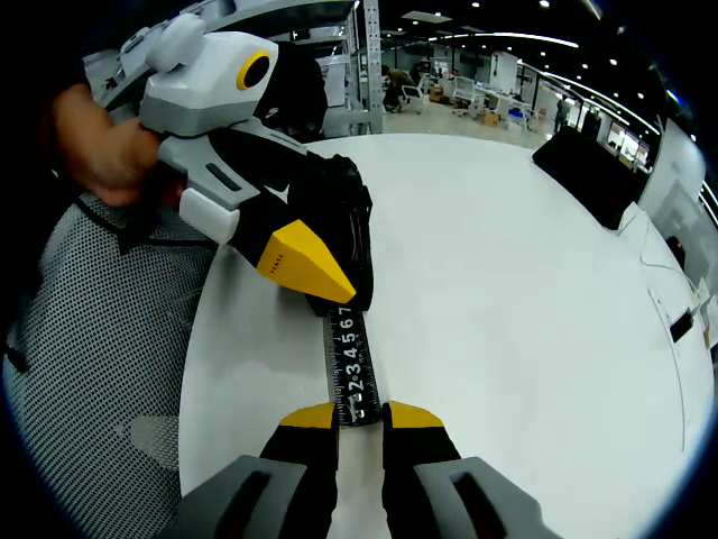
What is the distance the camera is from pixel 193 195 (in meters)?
0.082

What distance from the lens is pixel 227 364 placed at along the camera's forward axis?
0.145 metres

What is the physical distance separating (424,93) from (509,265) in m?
4.431

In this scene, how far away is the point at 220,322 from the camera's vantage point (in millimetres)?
166

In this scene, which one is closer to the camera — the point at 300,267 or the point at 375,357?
the point at 300,267

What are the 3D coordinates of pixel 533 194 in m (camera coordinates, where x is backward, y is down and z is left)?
(-0.265, -0.132, -0.253)

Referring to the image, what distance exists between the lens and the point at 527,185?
0.279 meters

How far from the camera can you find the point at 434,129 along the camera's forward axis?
2353mm

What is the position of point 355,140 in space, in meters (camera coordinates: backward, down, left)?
(-0.385, -0.267, 0.013)

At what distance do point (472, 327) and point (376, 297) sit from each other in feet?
0.244

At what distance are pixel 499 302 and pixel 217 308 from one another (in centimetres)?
23.2

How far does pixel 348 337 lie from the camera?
0.424 ft

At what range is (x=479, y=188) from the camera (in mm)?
264

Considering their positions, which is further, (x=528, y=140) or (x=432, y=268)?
(x=528, y=140)

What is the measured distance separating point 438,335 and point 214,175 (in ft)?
0.538

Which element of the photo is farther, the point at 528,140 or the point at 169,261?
the point at 528,140

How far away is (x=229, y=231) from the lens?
9.3 cm

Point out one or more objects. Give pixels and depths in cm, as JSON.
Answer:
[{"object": "short drawn-out blade", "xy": [350, 359], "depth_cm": 11.9}]
